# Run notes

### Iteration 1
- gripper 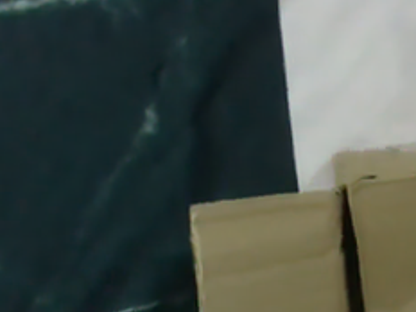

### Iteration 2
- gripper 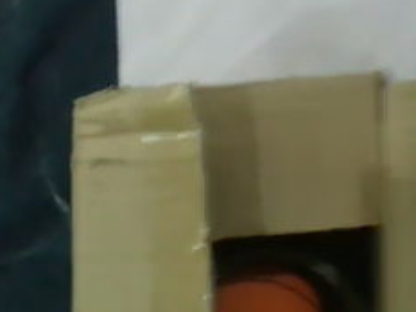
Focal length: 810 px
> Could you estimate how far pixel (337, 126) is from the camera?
It's about 29.4cm away.
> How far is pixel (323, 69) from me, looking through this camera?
Its depth is about 43.1cm.
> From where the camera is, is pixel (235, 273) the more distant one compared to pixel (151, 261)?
Yes
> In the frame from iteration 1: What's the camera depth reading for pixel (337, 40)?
It's roughly 42.6cm from the lens.
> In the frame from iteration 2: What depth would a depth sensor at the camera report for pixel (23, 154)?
Somewhere near 45.1cm.
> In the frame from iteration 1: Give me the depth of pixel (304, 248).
Around 28.6cm.
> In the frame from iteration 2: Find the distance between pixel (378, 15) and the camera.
Estimated at 42.8cm.
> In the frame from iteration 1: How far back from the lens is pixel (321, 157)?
It's 43.2cm away.
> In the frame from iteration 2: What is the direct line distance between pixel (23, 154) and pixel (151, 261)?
About 19.0cm.
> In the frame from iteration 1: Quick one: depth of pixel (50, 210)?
It's roughly 45.3cm from the lens.
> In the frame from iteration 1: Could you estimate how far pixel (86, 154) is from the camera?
Its depth is about 44.9cm.
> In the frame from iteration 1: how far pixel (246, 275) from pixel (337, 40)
It's about 18.7cm.
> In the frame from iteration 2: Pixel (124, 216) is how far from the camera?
Estimated at 28.8cm.
